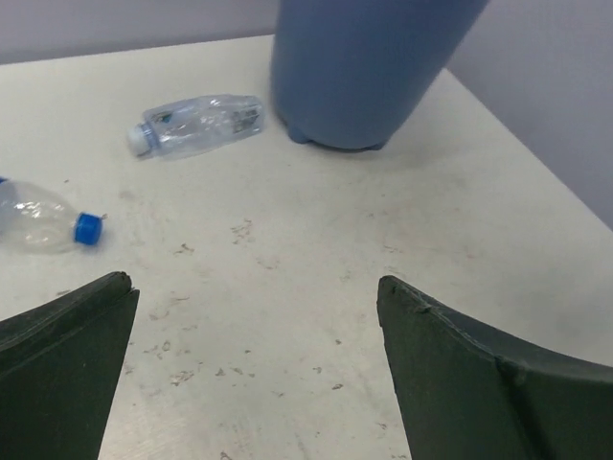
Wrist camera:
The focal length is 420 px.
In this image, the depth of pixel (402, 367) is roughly 12.3 cm.
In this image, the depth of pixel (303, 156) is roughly 56.1 cm.
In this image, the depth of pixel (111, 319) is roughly 12.1 cm.
